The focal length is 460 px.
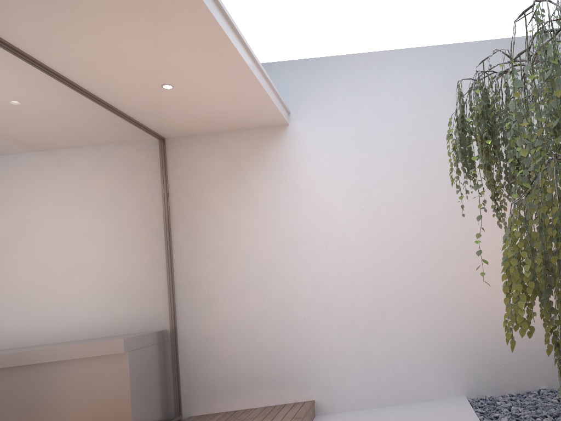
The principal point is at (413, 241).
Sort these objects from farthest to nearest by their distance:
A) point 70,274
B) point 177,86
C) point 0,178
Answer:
point 177,86 → point 70,274 → point 0,178

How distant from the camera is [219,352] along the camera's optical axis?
157 inches

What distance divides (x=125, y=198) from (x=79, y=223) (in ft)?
1.89

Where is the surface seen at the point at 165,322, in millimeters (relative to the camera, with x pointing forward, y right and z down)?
(3845, -2028, 670)

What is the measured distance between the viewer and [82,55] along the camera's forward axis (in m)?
2.67

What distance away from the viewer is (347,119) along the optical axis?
4199 millimetres

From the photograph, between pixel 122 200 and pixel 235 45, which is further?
pixel 122 200

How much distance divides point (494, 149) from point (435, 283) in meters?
2.26

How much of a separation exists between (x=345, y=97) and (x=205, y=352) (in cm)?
256

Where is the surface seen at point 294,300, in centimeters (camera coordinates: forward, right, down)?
(406, -101, 52)

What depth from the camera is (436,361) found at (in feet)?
13.3

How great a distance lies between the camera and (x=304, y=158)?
416 cm

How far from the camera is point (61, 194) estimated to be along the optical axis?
2.77 m

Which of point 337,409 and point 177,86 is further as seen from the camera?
point 337,409

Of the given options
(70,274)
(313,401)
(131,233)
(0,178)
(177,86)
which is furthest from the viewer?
(313,401)

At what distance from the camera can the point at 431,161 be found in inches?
165

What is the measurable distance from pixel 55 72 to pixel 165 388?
2415 mm

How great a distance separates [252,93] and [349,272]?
1.66m

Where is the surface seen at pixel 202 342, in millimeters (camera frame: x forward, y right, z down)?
(4004, -1789, 879)

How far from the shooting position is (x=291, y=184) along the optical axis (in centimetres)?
414

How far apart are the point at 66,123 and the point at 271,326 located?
211cm

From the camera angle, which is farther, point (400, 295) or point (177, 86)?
point (400, 295)

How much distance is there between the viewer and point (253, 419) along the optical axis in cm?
361
